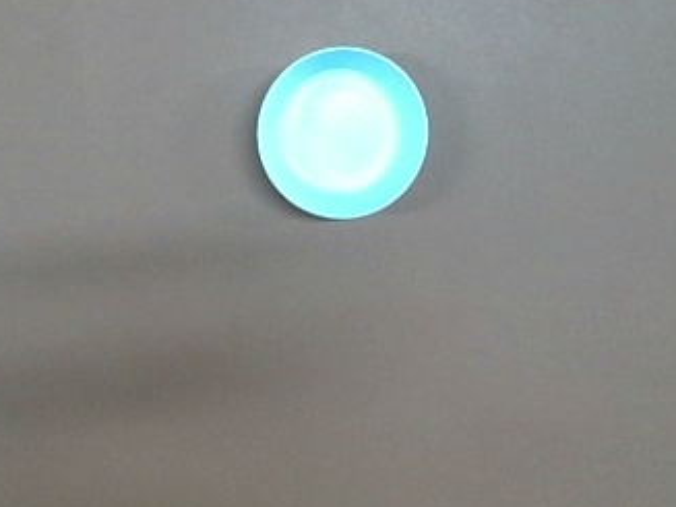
For the blue bowl at (342, 133), the width is 12.5 cm.
